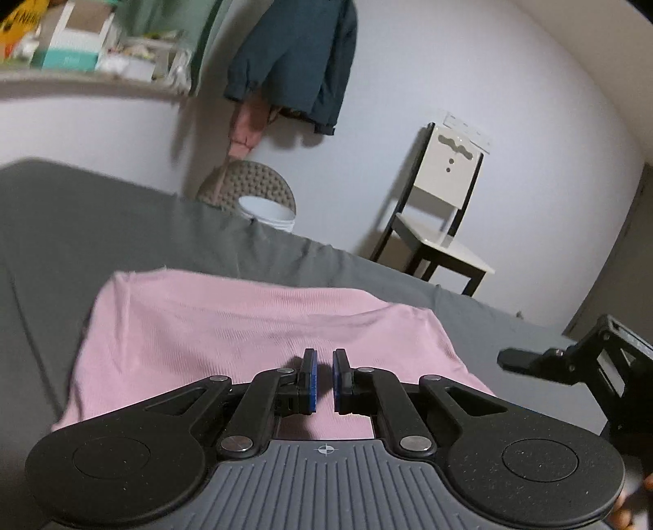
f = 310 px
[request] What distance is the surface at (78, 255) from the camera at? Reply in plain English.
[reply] In camera coordinates, the surface at (78, 255) has a depth of 19.3 cm.
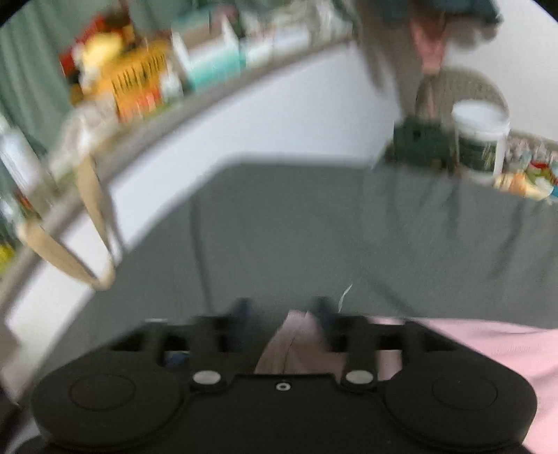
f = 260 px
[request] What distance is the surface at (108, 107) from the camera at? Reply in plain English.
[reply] In camera coordinates, the surface at (108, 107) has a depth of 51.8 cm.
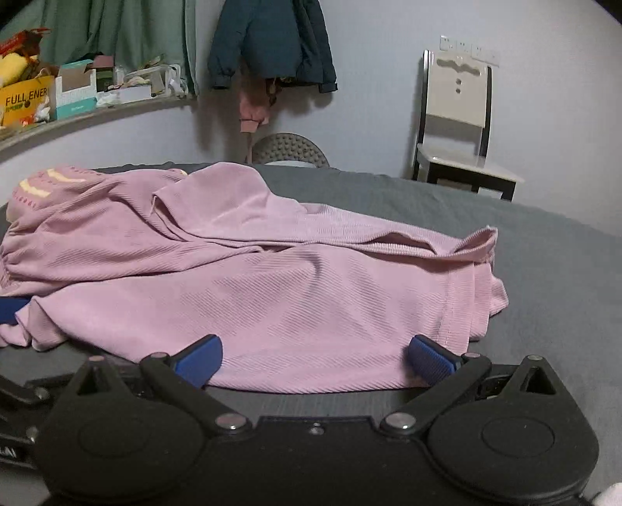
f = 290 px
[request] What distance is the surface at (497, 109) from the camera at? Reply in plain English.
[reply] In camera coordinates, the surface at (497, 109) has a depth of 111.8 cm.
